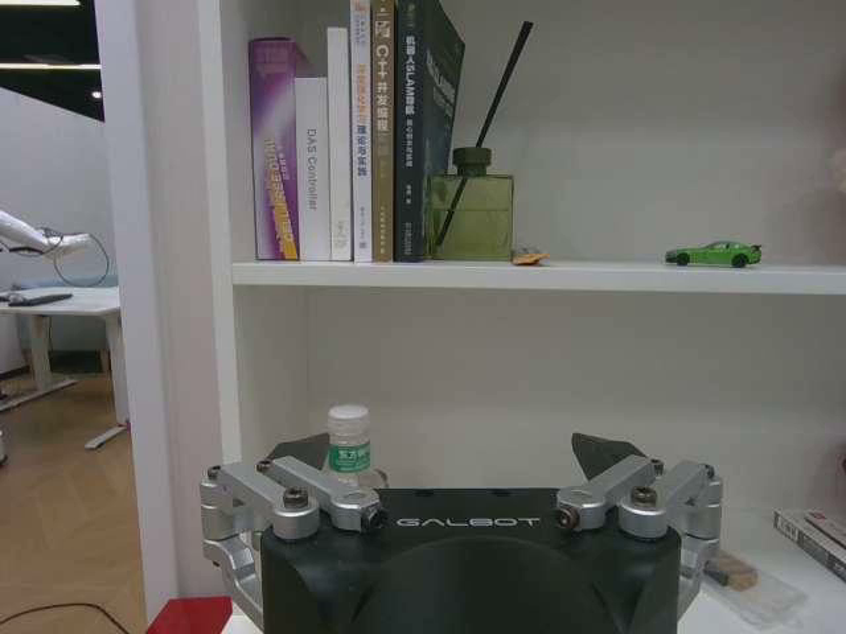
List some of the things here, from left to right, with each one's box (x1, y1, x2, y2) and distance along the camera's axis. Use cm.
white desk: [0, 288, 130, 449]; 289.5 cm
white desk: [222, 510, 846, 634]; 65.5 cm
book: [249, 38, 309, 260]; 47.4 cm
book: [295, 78, 332, 262]; 48.1 cm
white plastic bottle: [327, 404, 386, 489]; 49.1 cm
book: [328, 28, 353, 262]; 47.1 cm
book: [349, 0, 373, 262]; 46.0 cm
book: [371, 0, 395, 262]; 45.8 cm
book: [394, 0, 465, 262]; 48.7 cm
green glass diffuser bottle: [427, 147, 513, 260]; 54.2 cm
green toy car: [666, 240, 761, 268]; 48.4 cm
clear plastic package: [703, 569, 808, 630]; 52.4 cm
book: [773, 510, 846, 581]; 62.4 cm

